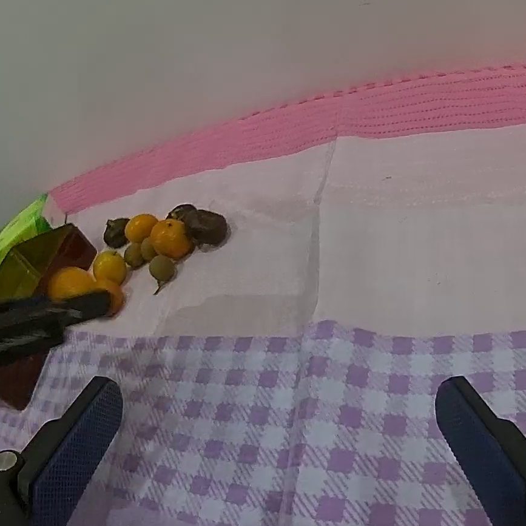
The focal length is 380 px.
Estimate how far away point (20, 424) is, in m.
0.292
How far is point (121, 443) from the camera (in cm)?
24.1
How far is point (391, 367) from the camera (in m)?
0.218
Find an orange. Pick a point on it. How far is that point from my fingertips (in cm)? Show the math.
Where the fingertips would meet: pixel (281, 374), depth ≈ 12.9 cm
Orange: pixel (167, 238), depth ≈ 35.2 cm
Ahead = object depth - fingertip depth = 35.2 - 12.9 = 22.3 cm
Right of the fingertips ≈ -10.8 cm
Down from the fingertips ≈ -6.8 cm
Straight-line distance = sqrt(ahead^2 + right^2 + down^2) = sqrt(22.3^2 + (-10.8)^2 + (-6.8)^2) = 25.7 cm
